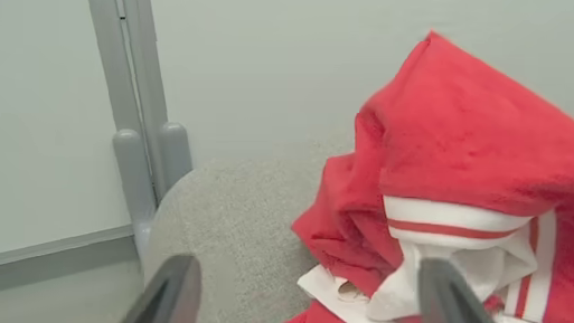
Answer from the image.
> Depth reading at point (485, 54)? Roughly is fine. Reply in plain English.
Looks like 97 centimetres.
> I'm trying to tell which is farther from the camera, point (549, 48) or point (251, 69). Reply in plain English.
point (549, 48)
> Point (542, 295) — depth? Roughly is fine. Reply in plain English.
That's 23 centimetres.
